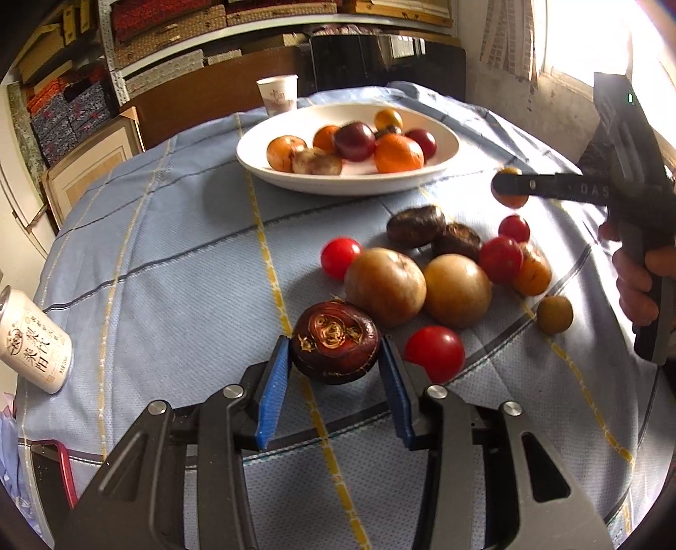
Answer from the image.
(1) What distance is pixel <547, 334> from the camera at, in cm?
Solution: 13.3 cm.
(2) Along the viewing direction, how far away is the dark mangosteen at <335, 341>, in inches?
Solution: 4.3 in.
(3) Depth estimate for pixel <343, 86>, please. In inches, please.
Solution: 39.6 in.
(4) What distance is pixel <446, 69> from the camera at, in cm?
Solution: 104.0 cm.
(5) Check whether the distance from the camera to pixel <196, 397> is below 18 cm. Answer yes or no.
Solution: Yes.
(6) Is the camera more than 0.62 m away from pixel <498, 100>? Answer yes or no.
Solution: Yes.
